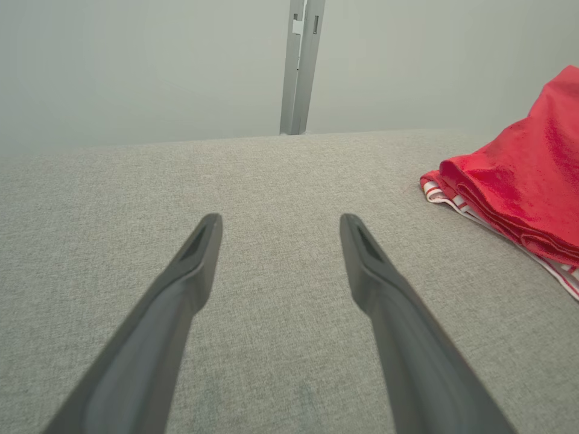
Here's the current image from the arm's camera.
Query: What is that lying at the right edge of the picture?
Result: It is a folded or crumpled piece of red cloth.
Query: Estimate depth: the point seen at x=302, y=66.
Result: 659 millimetres
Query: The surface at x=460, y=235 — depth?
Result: 262 millimetres
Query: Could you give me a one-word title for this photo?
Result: Gripper
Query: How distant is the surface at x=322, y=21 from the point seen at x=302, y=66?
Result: 96 millimetres
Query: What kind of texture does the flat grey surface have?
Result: Finely speckled, like woven fabric
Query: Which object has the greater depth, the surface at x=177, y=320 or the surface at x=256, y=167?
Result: the surface at x=256, y=167
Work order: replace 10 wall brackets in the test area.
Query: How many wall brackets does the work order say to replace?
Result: The work order says to replace 10 wall brackets.
